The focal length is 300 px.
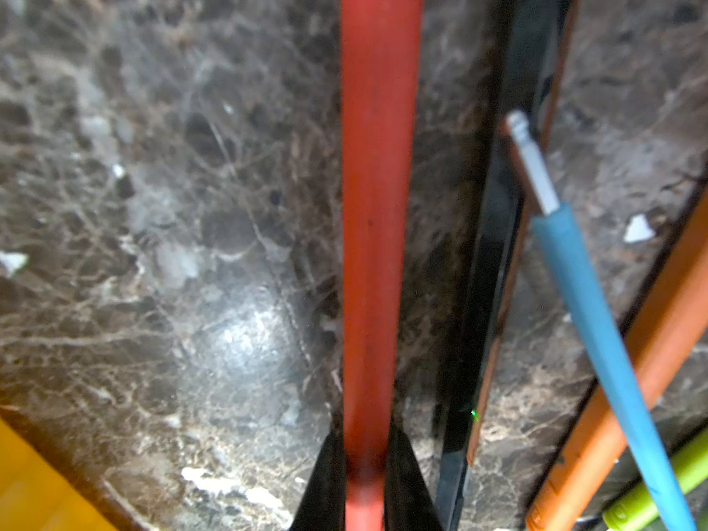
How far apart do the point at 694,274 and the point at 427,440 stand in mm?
77

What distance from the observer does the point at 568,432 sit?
0.296 feet

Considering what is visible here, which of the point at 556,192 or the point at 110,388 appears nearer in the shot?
the point at 556,192

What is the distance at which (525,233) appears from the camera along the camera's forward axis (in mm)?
66

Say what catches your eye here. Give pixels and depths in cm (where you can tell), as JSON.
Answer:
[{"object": "red hex key", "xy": [378, 230]}, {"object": "orange key", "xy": [699, 257], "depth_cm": 6.2}, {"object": "blue key", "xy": [583, 299], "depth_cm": 6.1}, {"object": "black key", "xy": [492, 276], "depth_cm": 7.0}]

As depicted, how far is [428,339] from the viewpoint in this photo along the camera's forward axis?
7.8 cm

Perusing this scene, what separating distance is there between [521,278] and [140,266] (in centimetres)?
9.2

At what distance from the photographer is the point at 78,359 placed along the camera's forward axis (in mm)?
86

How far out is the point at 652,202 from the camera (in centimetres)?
6.2

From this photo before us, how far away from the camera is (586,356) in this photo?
0.08m

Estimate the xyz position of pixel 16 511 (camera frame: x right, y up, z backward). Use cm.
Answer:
(-9.7, -6.6, -8.6)

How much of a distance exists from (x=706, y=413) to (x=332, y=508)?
0.368 feet

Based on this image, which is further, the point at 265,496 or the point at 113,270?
the point at 265,496

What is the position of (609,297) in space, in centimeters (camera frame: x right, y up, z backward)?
(6.3, -0.7, -7.1)

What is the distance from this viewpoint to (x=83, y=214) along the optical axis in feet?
0.23

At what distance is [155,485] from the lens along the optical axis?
108mm

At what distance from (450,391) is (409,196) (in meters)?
0.05
